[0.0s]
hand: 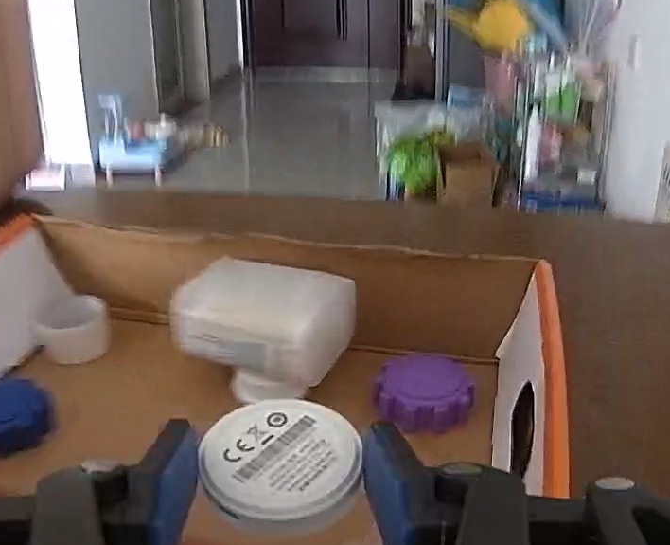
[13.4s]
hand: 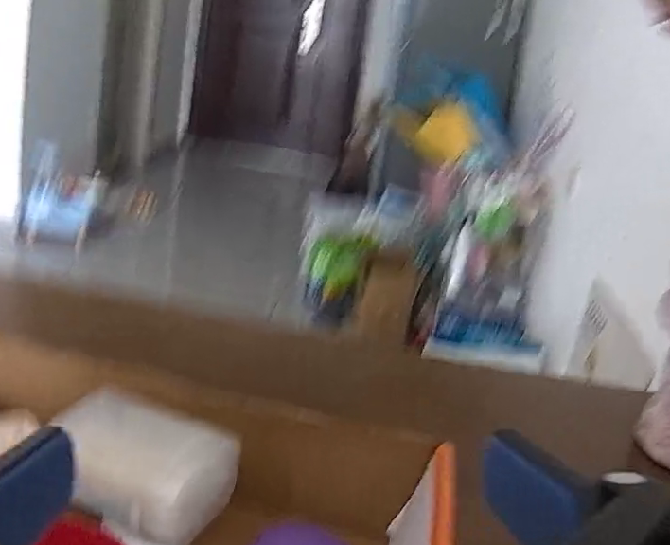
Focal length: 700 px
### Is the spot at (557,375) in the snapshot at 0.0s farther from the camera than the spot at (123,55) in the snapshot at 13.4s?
No

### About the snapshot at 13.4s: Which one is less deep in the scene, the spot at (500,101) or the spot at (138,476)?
The spot at (138,476)

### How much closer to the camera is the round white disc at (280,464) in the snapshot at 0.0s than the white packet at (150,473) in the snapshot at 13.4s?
0.18 metres

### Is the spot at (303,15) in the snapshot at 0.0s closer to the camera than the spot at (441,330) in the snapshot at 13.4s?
No

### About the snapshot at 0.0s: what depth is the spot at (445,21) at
2.87 metres

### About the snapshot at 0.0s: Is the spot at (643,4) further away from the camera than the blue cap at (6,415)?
Yes

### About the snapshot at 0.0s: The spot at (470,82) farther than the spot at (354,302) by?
2.56 metres

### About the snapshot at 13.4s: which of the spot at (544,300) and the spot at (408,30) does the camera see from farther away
The spot at (408,30)

